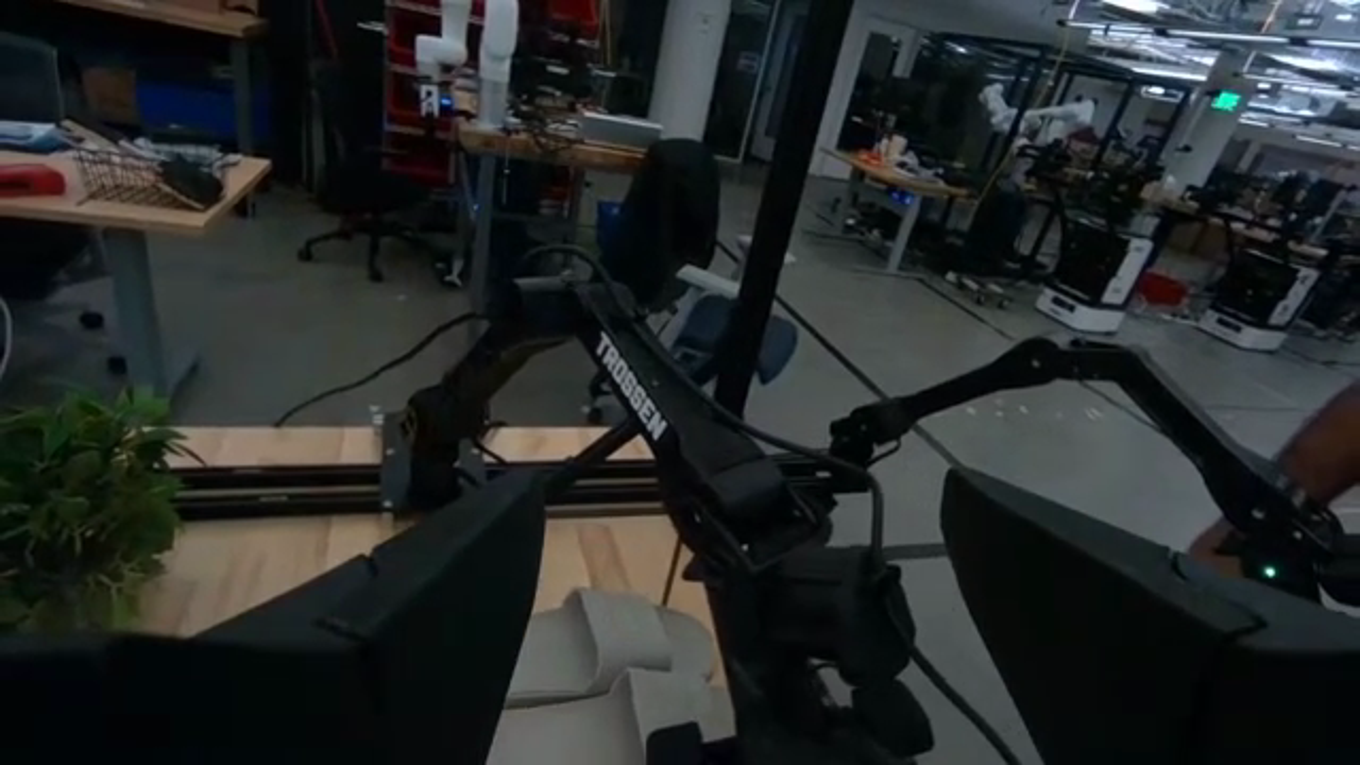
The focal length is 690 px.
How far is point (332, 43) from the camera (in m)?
3.914
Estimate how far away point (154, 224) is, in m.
1.642
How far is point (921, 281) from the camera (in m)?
5.588
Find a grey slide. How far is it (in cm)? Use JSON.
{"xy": [606, 636], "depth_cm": 58.3}
